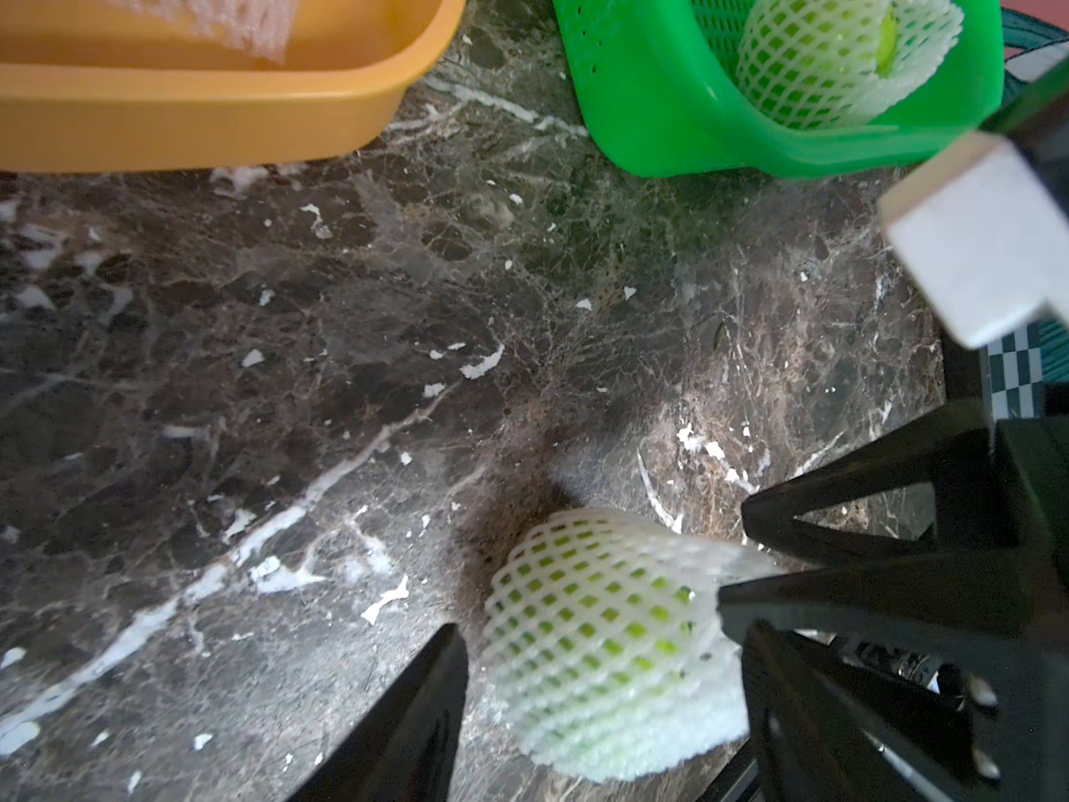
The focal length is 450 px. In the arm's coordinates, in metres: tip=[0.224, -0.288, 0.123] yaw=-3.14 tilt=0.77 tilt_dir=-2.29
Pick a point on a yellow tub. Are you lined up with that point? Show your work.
Yellow tub: pixel (102, 87)
Where the gripper would land, going straight down: (460, 539)
Offset right in the picture ≈ -0.091 m
Offset up in the picture ≈ 0.106 m
Picture right, in the arm's axes = (cos(yaw), sin(yaw)) = (cos(-3.14), sin(-3.14)) = (-1.000, -0.002)
Picture up, in the arm's axes = (-sin(yaw), cos(yaw)) = (0.002, -1.000)
Move = offset right × picture right + offset up × picture up = -0.091 × (-1.000, -0.002) + 0.106 × (0.002, -1.000) = (0.091, -0.106) m
New position = tip + move = (0.224, -0.288) + (0.091, -0.106) = (0.315, -0.394) m
Length of the move = √(0.091² + (-0.106)²) = 0.140 m
Lined up (within 0.02 m)? 0.140 ≥ 0.02, so no
